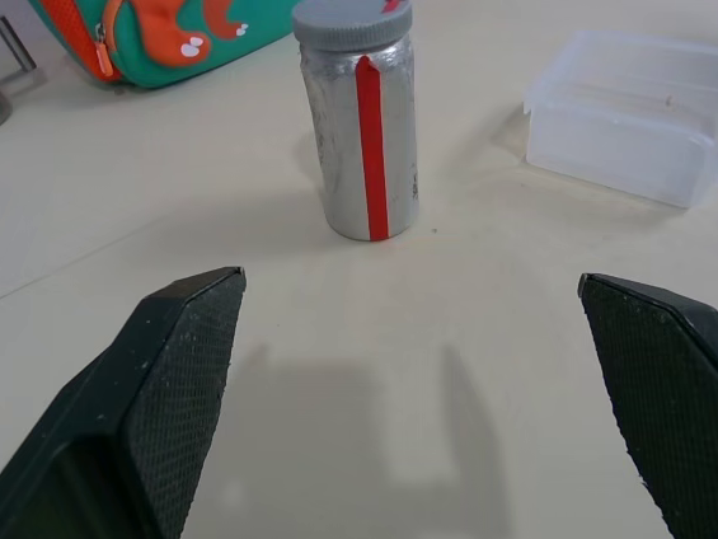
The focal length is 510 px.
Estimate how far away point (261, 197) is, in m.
0.283
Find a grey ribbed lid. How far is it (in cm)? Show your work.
Position in the image: (351, 18)
Edges: (294, 26), (410, 12)
Span in the image = √((410 − 294)² + (26 − 12)²) = 117 px
Real span ≈ 4.3 cm
Distance from the camera = focal length × real span ÷ span in the image = 510 × 4.3 ÷ 117 = 18.7 cm
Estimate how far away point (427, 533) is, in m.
0.154
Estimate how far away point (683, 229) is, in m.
0.239
